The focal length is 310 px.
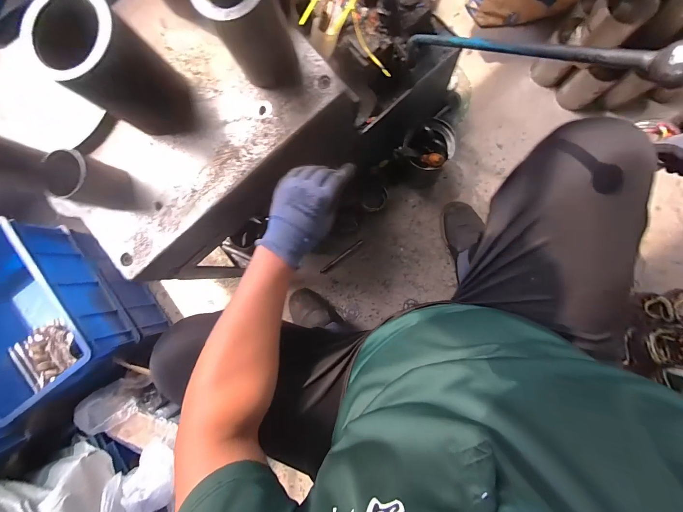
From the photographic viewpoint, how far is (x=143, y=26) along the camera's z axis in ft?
1.640

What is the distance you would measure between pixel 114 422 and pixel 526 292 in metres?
1.027

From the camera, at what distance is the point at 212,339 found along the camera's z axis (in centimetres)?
39.8

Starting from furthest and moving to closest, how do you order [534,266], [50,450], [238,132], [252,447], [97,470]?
[50,450] → [97,470] → [238,132] → [534,266] → [252,447]

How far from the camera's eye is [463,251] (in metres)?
0.776

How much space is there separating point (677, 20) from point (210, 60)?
0.942 meters

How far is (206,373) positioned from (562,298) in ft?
1.497

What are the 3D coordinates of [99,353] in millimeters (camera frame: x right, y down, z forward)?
(-562, 227, 716)

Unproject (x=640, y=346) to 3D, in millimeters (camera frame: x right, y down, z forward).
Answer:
(684, 206, 706)

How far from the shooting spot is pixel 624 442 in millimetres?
212

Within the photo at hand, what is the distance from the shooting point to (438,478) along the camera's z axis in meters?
0.242

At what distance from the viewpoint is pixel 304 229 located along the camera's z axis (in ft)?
1.394

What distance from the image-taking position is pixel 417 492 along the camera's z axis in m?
0.240

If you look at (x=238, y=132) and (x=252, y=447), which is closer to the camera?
(x=252, y=447)

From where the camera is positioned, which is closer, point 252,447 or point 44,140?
point 252,447

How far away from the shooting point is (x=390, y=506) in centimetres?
24.1

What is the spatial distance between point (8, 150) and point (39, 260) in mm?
461

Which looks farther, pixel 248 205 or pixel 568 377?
pixel 248 205

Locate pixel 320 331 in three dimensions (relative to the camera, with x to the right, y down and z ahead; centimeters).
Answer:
(-4.1, 15.1, 61.5)

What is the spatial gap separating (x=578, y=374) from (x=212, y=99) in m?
0.591

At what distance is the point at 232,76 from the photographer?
0.480 metres

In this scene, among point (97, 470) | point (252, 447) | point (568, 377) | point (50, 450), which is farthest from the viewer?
point (50, 450)

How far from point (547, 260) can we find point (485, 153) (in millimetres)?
556
